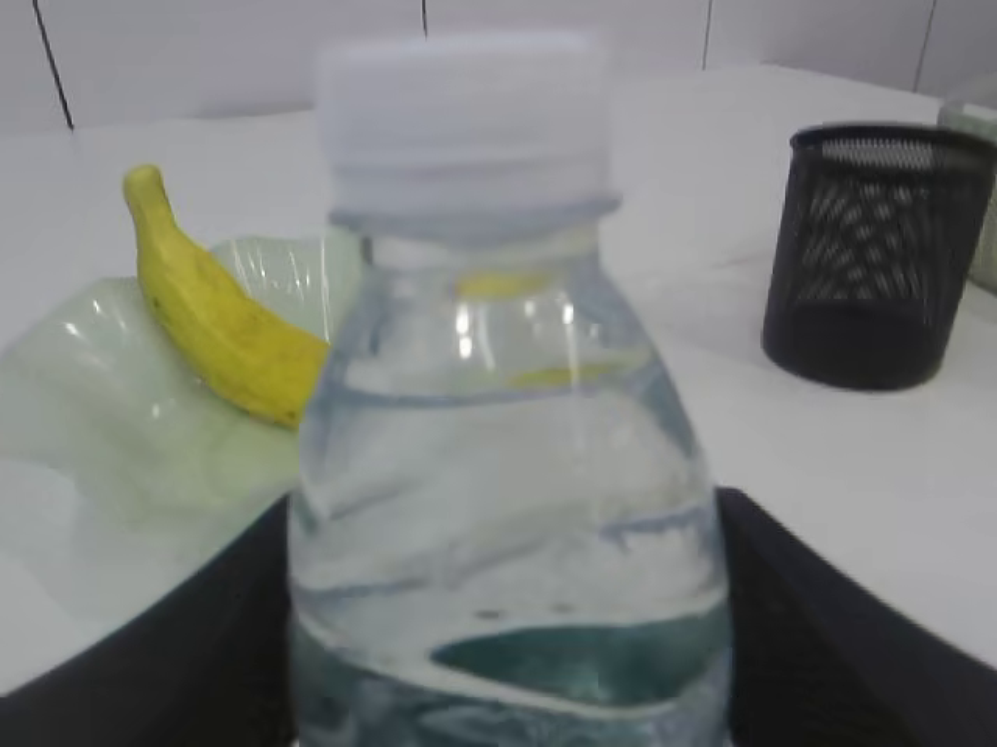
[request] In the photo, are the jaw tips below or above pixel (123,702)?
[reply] Above.
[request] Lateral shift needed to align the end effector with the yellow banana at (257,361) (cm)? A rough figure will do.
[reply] 10 centimeters left.
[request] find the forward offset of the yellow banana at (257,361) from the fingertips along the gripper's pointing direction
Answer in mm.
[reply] 187 millimeters.
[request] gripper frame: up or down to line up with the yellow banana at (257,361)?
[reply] Down.
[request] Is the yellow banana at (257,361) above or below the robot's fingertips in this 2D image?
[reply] Above.
